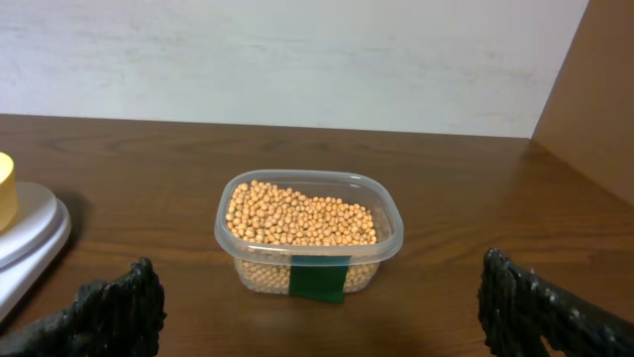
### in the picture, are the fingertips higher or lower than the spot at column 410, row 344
higher

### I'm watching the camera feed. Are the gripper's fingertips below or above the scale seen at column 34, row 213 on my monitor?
below

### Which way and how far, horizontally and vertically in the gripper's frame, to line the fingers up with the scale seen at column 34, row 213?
25.9 cm left; 8.1 cm down

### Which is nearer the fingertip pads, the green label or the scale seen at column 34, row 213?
green label

